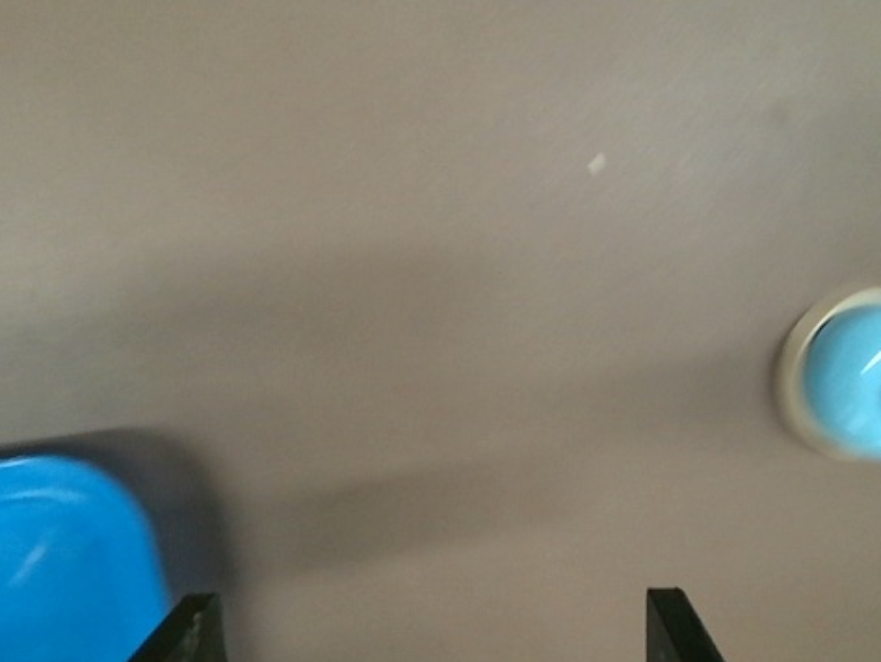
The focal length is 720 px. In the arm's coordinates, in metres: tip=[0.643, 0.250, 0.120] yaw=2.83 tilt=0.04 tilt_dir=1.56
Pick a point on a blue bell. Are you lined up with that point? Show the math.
Blue bell: at (876, 374)
Going straight down, the gripper lands at: (448, 445)
Error right in the picture ≈ 0.150 m
Error up in the picture ≈ 0.034 m
Picture right, in the arm's axes = (cos(yaw), sin(yaw)) = (cos(2.83), sin(2.83)) = (-0.952, 0.307)
Picture up, in the arm's axes = (-sin(yaw), cos(yaw)) = (-0.307, -0.952)
Move = error right × picture right + error up × picture up = 0.150 × (-0.952, 0.307) + 0.034 × (-0.307, -0.952) = (-0.153, 0.014) m
Target = tip + move = (0.643, 0.250) + (-0.153, 0.014) = (0.490, 0.264) m
Distance to move = √((-0.153)² + 0.014²) = 0.154 m
Lined up (within 0.02 m)? 0.154 ≥ 0.02, so no
